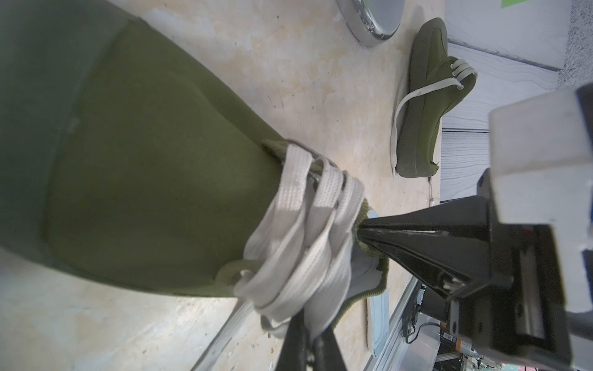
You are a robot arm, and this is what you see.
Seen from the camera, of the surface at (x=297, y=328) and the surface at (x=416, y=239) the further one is the surface at (x=416, y=239).
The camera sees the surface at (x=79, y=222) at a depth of 3 in.
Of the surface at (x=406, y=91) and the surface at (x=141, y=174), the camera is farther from the surface at (x=406, y=91).
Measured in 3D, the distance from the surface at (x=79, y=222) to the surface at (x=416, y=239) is 7 in.
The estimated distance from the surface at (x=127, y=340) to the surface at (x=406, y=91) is 17 in.
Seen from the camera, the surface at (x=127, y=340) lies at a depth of 4 in.
